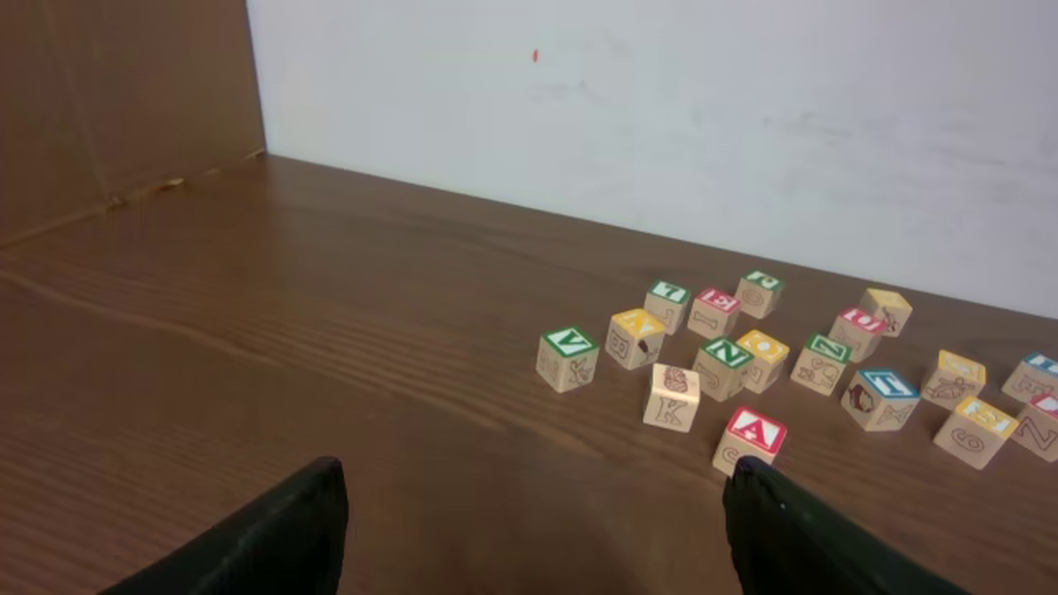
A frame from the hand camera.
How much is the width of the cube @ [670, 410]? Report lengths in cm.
roughly 3.0 centimetres

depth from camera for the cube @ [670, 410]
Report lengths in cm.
roughly 33.7 centimetres

